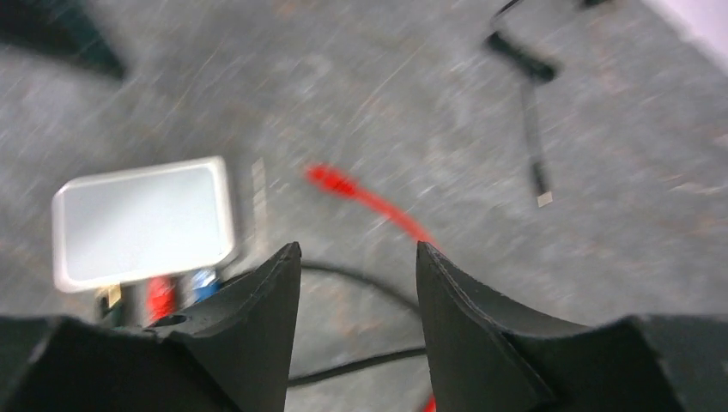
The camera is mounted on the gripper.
Measured from the camera, point (397, 170) is 28.5 centimetres away.
From the viewpoint of this photo, point (81, 263) is 22.7 centimetres away.
Measured from the camera, point (229, 34) is 29.4 centimetres away.
From the camera's viewpoint, the farther of point (635, 171) and point (71, 220) is point (635, 171).
The range from the camera to point (687, 185) is 30.7 centimetres.
In camera coordinates, point (303, 218) has a depth of 27.0 centimetres.
The direct distance between point (635, 171) and point (303, 218) works out to 27.5 centimetres.
